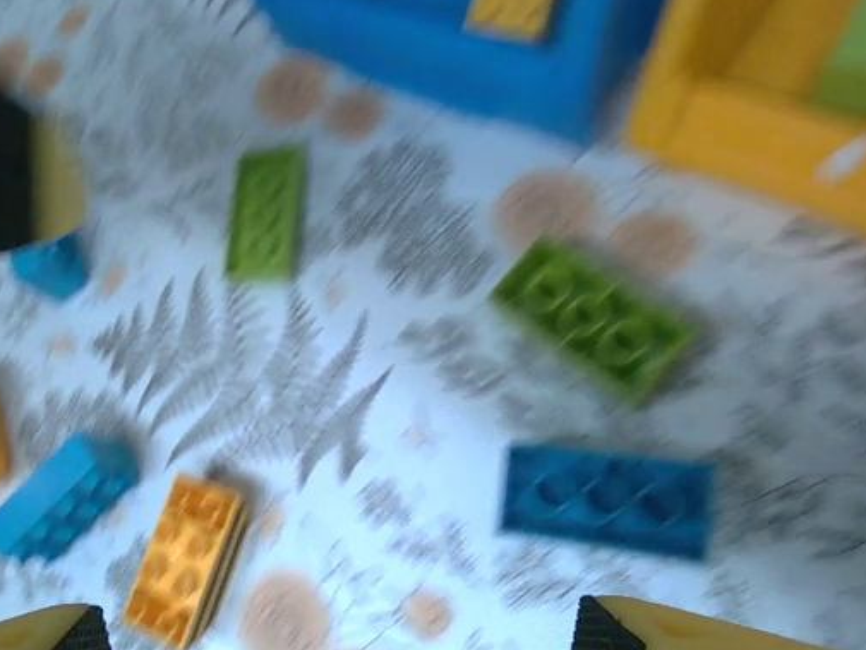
Q1. Exchanging the green brick near x=609, y=330 with the blue lego near x=83, y=479, does the green brick near x=609, y=330 travel toward the image's right or left side?
A1. left

Q2. With sorted(objs, key=lambda o: -o.x), would the blue brick near x=52, y=266 appear after or before a detection at the image's centre column?
A2. after

Q3. Suppose someone rolled the blue lego near x=83, y=479 directly at the green brick near x=609, y=330. Would it head toward the left or right of the photo?
A3. right

